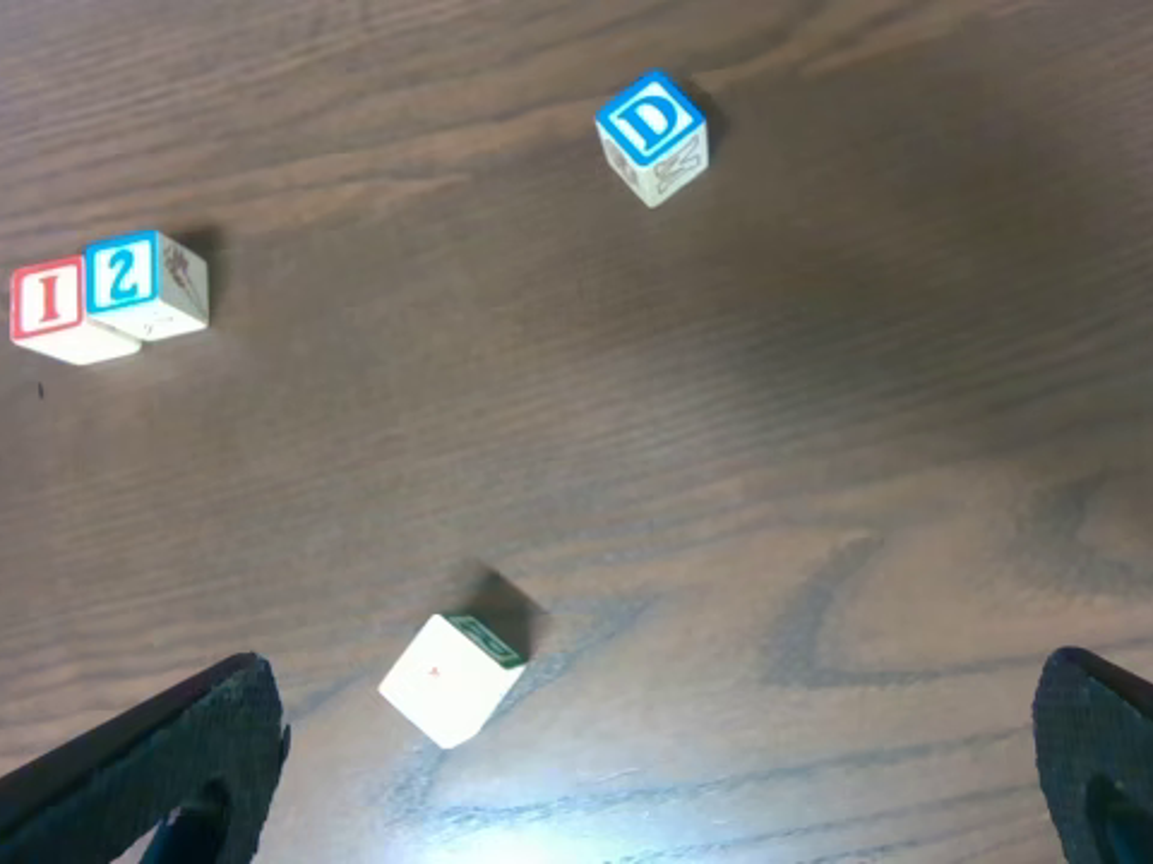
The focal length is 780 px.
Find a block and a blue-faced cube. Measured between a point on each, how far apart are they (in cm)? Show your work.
Block: pixel (649, 123), depth: about 27.6 cm
Blue-faced cube: pixel (150, 277), depth: about 28.6 cm
Offset across the image: about 19.2 cm
Depth offset = 28.6 - 27.6 = 1.0 cm
Straight-line distance = sqrt(offset across the image^2 + depth offset^2) = sqrt(19.2^2 + 1.0^2) = 19.2 cm
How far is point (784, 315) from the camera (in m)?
0.286
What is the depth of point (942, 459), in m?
0.269
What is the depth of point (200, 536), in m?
0.296
